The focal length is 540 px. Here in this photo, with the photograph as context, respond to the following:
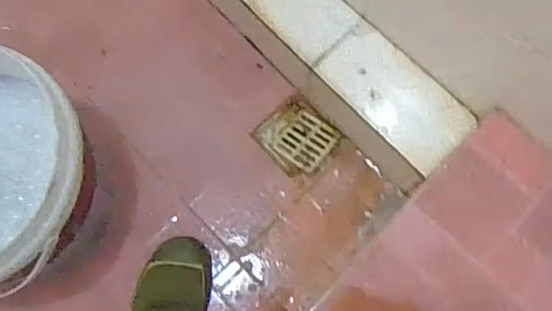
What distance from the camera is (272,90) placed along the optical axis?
0.83 m

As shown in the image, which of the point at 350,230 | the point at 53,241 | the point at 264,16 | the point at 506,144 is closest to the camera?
the point at 53,241

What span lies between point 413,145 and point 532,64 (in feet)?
0.53

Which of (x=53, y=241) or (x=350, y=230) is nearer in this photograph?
(x=53, y=241)

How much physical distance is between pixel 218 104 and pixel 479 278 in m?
0.45

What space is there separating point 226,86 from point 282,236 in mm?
245

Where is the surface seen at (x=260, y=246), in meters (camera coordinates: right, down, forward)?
(-0.022, 0.132, 0.779)

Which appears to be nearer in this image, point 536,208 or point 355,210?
point 536,208

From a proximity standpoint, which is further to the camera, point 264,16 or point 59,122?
point 264,16

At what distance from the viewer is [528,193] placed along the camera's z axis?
0.59 m

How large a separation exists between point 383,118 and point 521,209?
0.633 ft

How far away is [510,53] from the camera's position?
23.80 inches

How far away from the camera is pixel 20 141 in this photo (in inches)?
26.38

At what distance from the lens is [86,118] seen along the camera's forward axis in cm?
81.4

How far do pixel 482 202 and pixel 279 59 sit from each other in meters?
0.39

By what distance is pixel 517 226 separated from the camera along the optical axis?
1.932 ft

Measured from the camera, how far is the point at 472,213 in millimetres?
593

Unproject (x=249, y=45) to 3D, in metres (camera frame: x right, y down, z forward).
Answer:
(-0.042, -0.172, 0.847)

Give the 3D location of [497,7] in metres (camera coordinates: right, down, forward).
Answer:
(0.244, -0.163, 0.597)

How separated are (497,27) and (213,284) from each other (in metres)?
0.49

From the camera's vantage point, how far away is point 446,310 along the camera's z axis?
571 mm

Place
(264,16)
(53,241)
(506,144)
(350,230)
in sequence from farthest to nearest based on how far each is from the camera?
(350,230), (264,16), (506,144), (53,241)

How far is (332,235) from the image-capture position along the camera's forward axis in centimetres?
78.5
